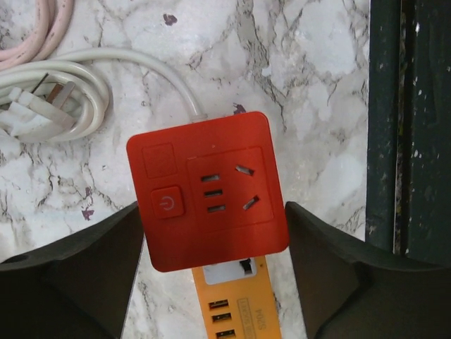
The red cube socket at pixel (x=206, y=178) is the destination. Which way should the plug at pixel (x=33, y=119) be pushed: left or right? Right.
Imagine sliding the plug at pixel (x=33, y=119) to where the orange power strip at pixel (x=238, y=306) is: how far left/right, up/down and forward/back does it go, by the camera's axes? 4.7in right, then 4.7in down, then 1.0in forward.
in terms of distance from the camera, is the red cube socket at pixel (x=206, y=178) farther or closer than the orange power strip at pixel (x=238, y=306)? Closer.
